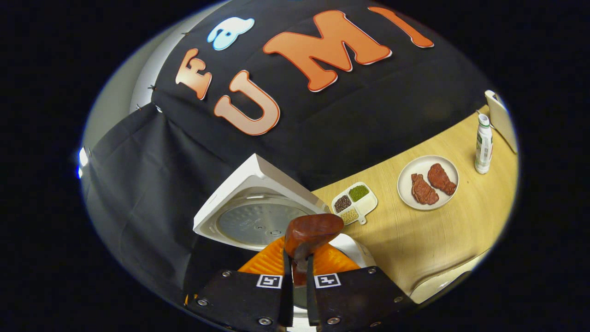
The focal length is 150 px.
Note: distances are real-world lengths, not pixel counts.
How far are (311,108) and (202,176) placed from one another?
2.422ft

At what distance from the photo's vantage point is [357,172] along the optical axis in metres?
0.70

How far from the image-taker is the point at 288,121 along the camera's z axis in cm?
59.7

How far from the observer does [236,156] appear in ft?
2.67

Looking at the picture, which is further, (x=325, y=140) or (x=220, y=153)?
(x=220, y=153)

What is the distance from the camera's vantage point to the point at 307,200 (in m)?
0.18

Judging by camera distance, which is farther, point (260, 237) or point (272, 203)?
point (260, 237)

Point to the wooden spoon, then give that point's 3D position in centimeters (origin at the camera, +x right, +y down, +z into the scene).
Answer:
(309, 232), at (0.7, 4.1, 7.7)

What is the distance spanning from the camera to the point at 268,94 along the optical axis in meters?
0.52

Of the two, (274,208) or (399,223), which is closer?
(274,208)

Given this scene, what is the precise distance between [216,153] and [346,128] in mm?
752

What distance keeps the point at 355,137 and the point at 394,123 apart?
18.2 cm

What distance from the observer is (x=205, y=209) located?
7.67 inches

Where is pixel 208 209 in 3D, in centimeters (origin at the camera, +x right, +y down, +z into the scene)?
(-13.1, 6.7, 18.5)

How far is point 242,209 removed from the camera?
0.19m

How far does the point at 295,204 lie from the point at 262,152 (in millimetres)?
615

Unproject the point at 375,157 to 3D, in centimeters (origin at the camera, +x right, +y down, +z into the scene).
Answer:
(36.3, -5.8, 62.2)

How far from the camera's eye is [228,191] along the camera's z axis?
16.3cm
